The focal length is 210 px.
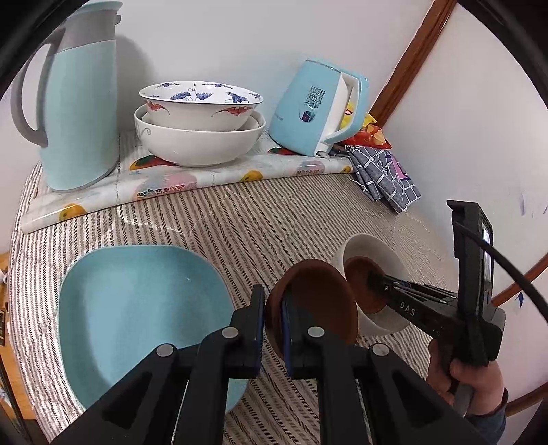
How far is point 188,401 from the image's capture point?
4.3cm

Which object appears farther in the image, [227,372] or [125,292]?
[125,292]

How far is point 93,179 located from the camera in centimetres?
18.9

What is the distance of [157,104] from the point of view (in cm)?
17.7

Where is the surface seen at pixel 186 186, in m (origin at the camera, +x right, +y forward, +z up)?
(-0.102, 0.236, 0.062)

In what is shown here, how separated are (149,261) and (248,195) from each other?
6.60 inches

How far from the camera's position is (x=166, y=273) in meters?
0.163

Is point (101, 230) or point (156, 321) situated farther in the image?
point (101, 230)

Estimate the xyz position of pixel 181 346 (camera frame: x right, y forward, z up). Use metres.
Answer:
(-0.072, 0.142, -0.087)

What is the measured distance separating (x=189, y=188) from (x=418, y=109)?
2.567 ft

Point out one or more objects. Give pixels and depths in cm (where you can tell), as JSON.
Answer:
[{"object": "light blue kettle", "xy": [319, 106], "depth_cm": 32.5}, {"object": "folded checked cloth", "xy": [387, 178]}, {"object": "light blue jug", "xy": [75, 103]}, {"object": "fruit-print mat", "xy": [171, 181], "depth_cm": 22.3}, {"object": "white bowl", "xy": [377, 260], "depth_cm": 24.8}, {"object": "brown saucer", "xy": [315, 301], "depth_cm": 13.3}]

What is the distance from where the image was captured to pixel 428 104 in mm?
463

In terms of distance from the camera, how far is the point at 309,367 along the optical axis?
0.208 feet

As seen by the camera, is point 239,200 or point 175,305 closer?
point 175,305

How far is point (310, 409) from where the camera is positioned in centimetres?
14.9

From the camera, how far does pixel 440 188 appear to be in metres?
0.533

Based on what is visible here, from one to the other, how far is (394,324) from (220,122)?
0.975 ft

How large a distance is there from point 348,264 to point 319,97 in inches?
11.79
